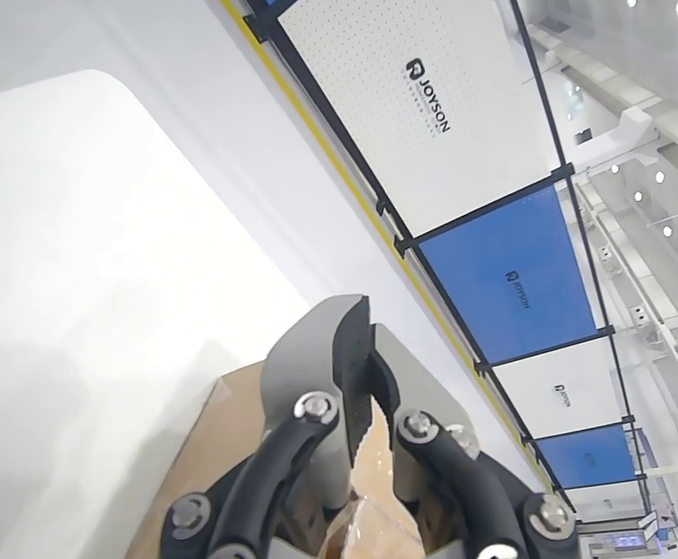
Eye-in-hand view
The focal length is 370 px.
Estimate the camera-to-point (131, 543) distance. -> approx. 0.23 m
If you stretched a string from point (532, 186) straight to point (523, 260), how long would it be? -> approx. 0.54 m
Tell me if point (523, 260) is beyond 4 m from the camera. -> no
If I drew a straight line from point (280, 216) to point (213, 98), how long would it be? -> approx. 0.51 m
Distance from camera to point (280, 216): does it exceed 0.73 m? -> yes
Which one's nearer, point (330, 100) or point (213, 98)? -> point (213, 98)
